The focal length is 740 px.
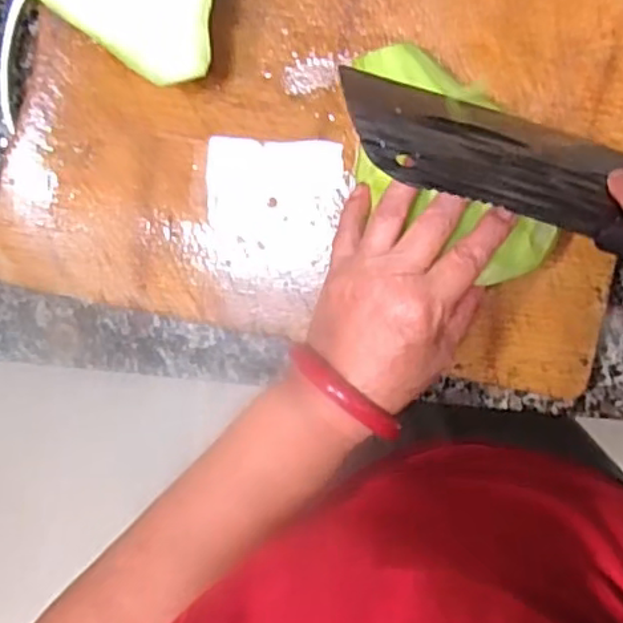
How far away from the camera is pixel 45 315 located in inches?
20.44

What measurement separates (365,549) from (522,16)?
1.063ft

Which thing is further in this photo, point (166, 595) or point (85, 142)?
point (85, 142)

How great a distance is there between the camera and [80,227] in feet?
1.582

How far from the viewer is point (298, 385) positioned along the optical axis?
0.396 meters

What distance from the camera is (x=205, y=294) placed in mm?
483

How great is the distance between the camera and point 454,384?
498 mm

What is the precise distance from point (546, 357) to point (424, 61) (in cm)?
19.8

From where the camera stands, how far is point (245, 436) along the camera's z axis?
0.389m

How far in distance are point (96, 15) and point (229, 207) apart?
0.136m

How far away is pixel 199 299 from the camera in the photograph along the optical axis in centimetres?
48.4

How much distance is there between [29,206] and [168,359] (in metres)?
0.134

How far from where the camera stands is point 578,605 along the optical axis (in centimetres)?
28.1

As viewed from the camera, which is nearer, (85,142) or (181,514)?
(181,514)

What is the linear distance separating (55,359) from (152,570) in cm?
21.1

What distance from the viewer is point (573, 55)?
0.431 m

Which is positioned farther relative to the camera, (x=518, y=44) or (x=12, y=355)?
(x=12, y=355)

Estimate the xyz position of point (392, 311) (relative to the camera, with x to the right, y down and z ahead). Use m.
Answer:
(0.041, 0.000, 0.369)

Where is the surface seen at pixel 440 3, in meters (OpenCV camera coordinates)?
(0.079, -0.189, 0.437)

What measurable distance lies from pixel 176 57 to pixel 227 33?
0.051 meters

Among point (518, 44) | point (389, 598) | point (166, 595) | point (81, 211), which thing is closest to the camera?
point (389, 598)

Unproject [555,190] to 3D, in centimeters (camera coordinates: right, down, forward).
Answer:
(12.9, -6.4, 38.0)

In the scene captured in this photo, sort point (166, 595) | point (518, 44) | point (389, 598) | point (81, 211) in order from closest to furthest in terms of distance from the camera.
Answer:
point (389, 598) < point (166, 595) < point (518, 44) < point (81, 211)
